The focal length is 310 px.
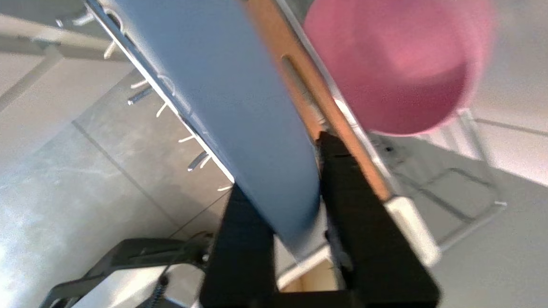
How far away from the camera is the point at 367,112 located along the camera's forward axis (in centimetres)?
24.2

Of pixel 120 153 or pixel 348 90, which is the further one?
pixel 120 153

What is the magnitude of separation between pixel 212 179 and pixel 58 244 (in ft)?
1.598

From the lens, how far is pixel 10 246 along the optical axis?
2.766ft

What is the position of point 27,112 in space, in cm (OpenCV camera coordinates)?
(-33.9, -5.7, 41.5)

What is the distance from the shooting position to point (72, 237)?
0.847m

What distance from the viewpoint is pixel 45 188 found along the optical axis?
0.793 metres

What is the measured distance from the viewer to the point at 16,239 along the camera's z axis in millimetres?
838

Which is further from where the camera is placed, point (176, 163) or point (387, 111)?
point (176, 163)

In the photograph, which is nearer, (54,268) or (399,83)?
(399,83)

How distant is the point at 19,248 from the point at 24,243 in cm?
2.4

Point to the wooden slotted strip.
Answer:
(292, 83)

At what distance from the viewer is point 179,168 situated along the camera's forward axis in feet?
2.625

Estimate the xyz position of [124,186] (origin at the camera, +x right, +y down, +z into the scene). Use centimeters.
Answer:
(-39.7, 8.7, 80.5)

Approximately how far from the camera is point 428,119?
0.679 feet

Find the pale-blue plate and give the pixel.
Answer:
[229,81]

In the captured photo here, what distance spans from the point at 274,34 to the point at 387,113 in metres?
0.100

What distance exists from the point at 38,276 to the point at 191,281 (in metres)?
0.598

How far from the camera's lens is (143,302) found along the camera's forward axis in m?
0.609
